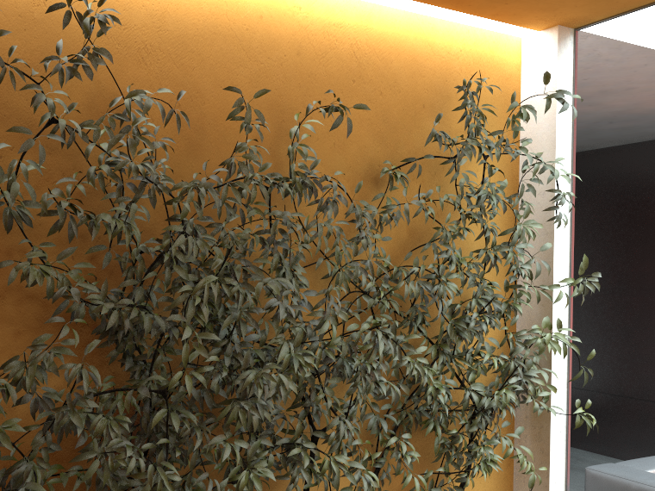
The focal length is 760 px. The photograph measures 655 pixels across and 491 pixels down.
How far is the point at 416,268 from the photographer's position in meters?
3.29

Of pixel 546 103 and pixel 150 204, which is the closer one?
pixel 150 204

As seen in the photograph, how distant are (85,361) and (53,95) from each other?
1029mm

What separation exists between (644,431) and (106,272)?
5.80 m

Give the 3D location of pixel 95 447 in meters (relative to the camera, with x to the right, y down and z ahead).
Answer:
(-0.83, 0.72, 2.68)

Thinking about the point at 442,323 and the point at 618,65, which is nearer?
the point at 442,323

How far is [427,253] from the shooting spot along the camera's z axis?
3.82 meters

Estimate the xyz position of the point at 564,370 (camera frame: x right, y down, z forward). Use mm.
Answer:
(1217, 647, 3950)

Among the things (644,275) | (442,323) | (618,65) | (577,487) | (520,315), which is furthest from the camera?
(644,275)

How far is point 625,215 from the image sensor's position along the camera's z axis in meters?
7.35

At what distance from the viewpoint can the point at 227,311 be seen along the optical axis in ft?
9.82

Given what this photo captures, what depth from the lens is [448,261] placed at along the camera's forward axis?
389cm

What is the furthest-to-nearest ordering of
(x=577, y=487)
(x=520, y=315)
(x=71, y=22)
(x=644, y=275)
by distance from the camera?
(x=644, y=275) → (x=577, y=487) → (x=520, y=315) → (x=71, y=22)

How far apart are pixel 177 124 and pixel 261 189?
41cm

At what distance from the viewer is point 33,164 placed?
105 inches

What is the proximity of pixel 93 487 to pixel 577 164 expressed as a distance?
627cm

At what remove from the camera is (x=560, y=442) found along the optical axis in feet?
12.9

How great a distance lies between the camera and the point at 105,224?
270 centimetres

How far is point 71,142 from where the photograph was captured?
2769 millimetres

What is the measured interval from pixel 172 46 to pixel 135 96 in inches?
16.6

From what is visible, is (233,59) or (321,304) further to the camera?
(233,59)

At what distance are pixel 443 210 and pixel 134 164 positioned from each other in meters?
1.75

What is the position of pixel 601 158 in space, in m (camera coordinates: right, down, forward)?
(2.69, -0.85, 7.61)
